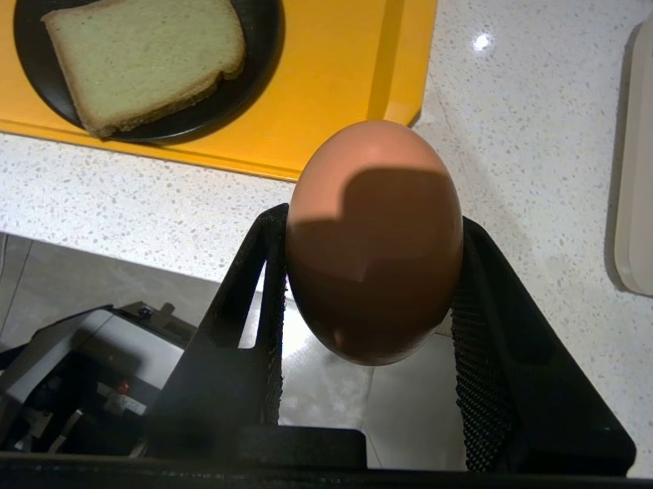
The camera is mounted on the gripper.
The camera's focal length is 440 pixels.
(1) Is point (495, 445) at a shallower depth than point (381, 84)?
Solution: yes
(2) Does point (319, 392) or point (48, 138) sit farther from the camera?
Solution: point (319, 392)
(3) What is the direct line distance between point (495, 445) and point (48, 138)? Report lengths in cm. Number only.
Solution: 36.3
